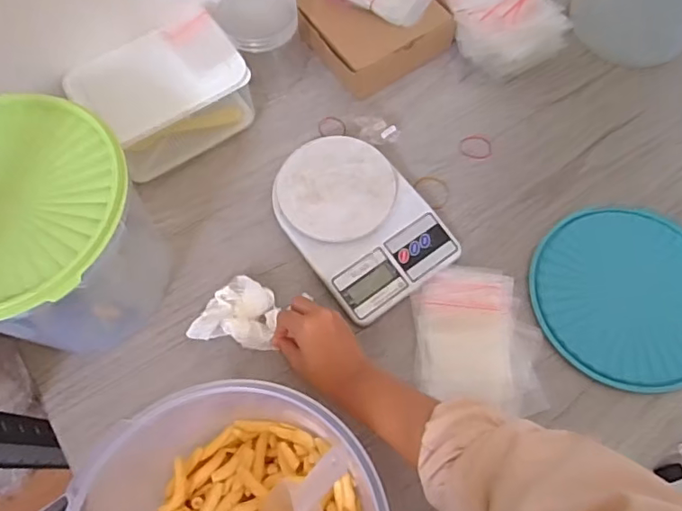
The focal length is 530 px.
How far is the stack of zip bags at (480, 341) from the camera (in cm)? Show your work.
Endpoints: (479, 268), (479, 402)
Real size ~ 14.2 cm
Size in the image = 402 - 268 = 134 px
Distance from the camera = focal length * real size / size in the image = 530 * 14.2 / 134 = 56.2 cm
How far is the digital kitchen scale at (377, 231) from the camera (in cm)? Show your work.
Endpoints: (297, 148), (408, 297)
Real size ~ 21.3 cm
Size in the image = sqrt((408 - 297)**2 + (297 - 148)**2) = 186 px
Distance from the camera = focal length * real size / size in the image = 530 * 21.3 / 186 = 60.7 cm
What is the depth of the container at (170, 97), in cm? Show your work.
Endpoints: (71, 101), (217, 24)
Real size ~ 20.1 cm
Size in the image = sqrt((217 - 71)**2 + (101 - 24)**2) = 165 px
Distance from the camera = focal length * real size / size in the image = 530 * 20.1 / 165 = 64.6 cm
